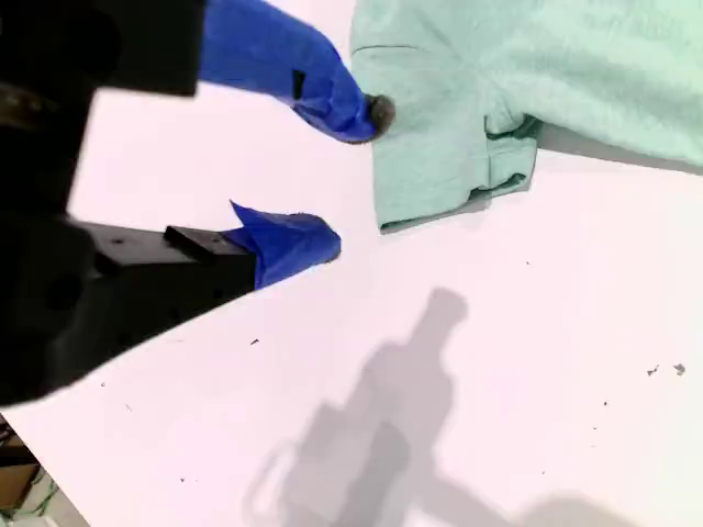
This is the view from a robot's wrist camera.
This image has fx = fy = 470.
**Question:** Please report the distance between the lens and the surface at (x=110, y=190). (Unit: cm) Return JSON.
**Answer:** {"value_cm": 29.8}

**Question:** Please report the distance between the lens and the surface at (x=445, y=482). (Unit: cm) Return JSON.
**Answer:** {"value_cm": 16.6}

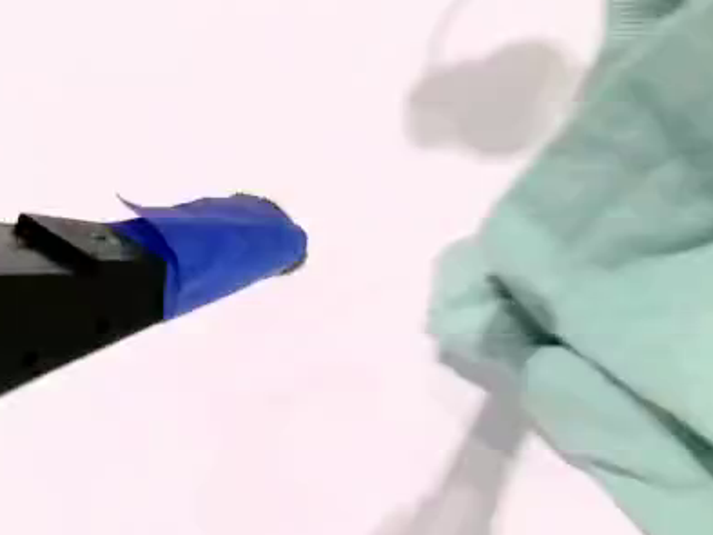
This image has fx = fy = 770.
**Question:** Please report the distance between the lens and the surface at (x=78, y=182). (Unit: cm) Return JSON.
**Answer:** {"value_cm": 27.4}

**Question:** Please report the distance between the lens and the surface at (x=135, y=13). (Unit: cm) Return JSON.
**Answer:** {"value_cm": 28.4}

